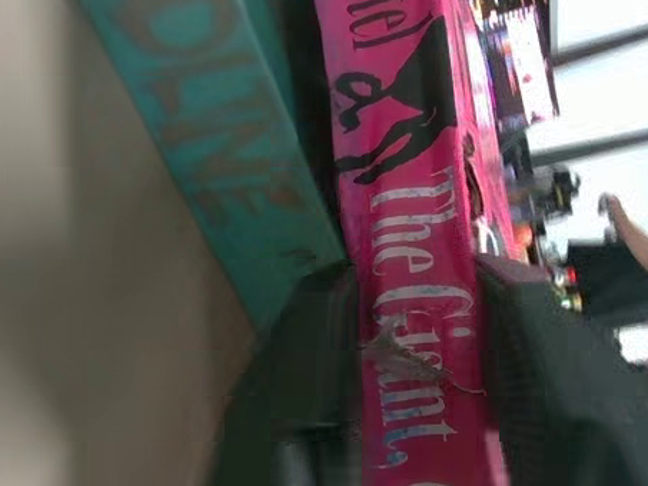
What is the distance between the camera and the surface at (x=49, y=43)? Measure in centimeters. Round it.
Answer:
Roughly 10cm.
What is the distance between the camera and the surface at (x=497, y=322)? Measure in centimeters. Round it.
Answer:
Roughly 8cm.
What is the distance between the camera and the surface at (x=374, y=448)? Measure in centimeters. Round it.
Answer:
Roughly 9cm.
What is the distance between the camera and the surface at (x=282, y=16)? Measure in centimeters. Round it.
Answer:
Roughly 12cm.
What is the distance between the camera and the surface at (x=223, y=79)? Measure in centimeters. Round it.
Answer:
Roughly 11cm.
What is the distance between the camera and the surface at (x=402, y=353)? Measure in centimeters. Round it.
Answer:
Roughly 9cm.
